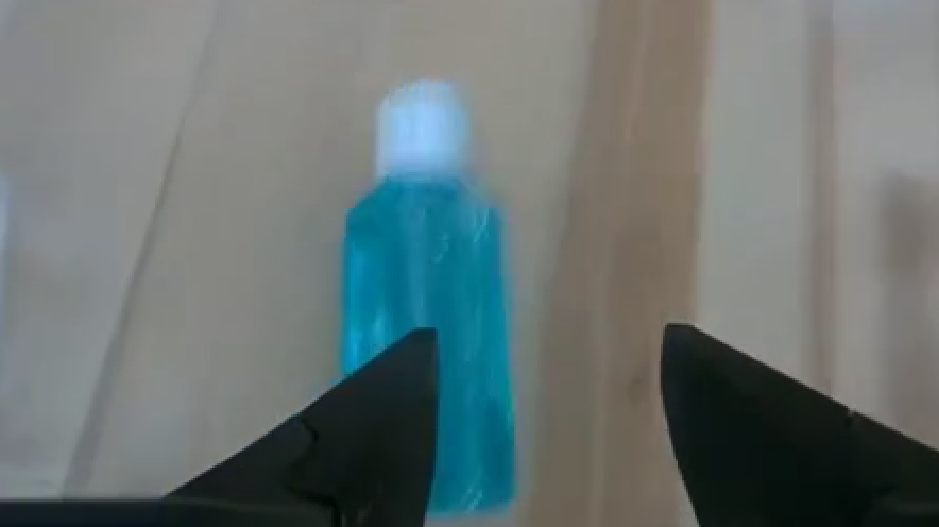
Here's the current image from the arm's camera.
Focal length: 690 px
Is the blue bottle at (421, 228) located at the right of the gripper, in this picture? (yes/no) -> No
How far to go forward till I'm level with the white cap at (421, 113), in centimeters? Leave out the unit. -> 6.9
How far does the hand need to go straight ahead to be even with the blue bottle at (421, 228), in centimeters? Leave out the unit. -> 4.6
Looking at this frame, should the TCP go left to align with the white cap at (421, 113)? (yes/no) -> Yes
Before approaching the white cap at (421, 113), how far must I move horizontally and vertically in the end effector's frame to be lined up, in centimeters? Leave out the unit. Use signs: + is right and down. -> (-2.8, -2.3)
